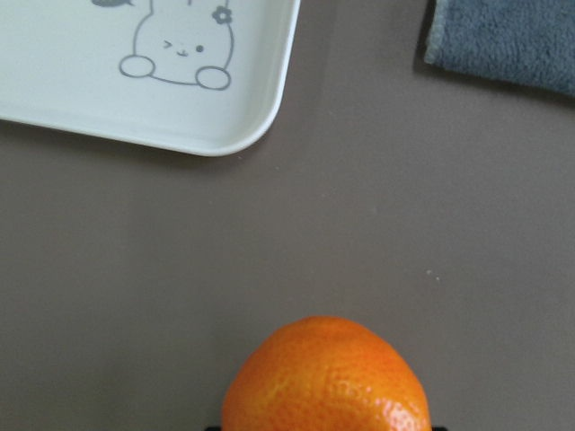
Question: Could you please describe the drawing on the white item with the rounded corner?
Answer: It is a simple line drawing of a winking bunny with a small flower.

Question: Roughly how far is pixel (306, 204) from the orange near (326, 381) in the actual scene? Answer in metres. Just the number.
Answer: 0.095

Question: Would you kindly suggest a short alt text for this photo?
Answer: Orange, bunny tray and folded cloth on a table

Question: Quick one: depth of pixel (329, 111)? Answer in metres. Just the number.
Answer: 0.208

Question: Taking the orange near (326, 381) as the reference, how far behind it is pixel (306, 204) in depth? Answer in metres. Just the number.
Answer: 0.075

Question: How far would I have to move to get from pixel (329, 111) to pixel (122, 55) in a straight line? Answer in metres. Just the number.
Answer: 0.114

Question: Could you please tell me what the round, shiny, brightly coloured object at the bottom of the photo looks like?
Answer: It looks like an orange.

